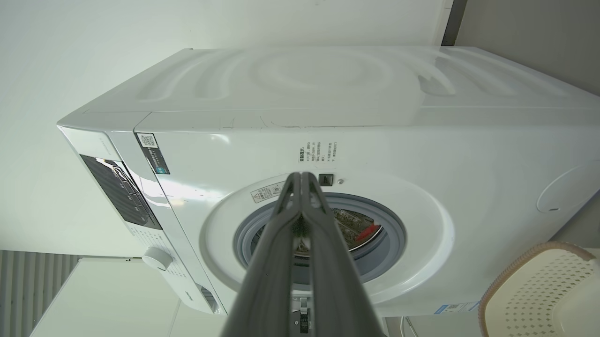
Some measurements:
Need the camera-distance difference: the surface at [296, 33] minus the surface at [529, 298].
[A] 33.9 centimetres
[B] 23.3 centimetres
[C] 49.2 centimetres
[A]
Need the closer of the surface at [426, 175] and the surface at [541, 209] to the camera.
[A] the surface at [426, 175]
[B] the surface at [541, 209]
[A]
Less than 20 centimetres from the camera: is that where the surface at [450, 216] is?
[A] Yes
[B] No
[B]
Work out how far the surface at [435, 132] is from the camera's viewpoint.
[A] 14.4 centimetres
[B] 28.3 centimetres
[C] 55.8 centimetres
[B]
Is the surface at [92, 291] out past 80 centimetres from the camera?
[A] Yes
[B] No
[A]
